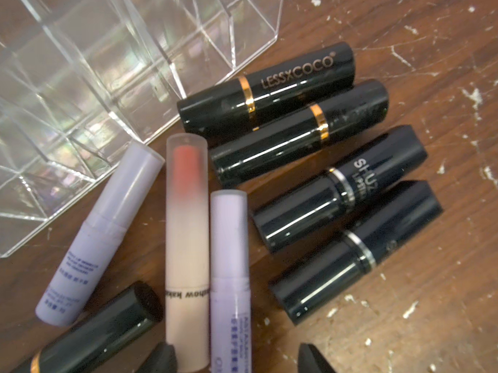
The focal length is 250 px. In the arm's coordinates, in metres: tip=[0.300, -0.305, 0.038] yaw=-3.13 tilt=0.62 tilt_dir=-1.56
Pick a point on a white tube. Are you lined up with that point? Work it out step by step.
White tube: at (103, 230)
Where the gripper would land if it went straight down: (234, 345)
Error right in the picture ~ -0.056 m
Error up in the picture ~ 0.044 m
Picture right, in the arm's axes = (cos(yaw), sin(yaw)) = (cos(-3.13), sin(-3.13)) = (-1.000, -0.012)
Picture up, in the arm's axes = (-sin(yaw), cos(yaw)) = (0.012, -1.000)
Move = error right * picture right + error up * picture up = -0.056 * (-1.000, -0.012) + 0.044 * (0.012, -1.000) = (0.057, -0.043) m
Target = tip + move = (0.300, -0.305) + (0.057, -0.043) = (0.357, -0.348) m
Length of the move = sqrt(0.057**2 + (-0.043)**2) = 0.071 m
Lined up (within 0.02 m)? 0.071 >= 0.02, so no
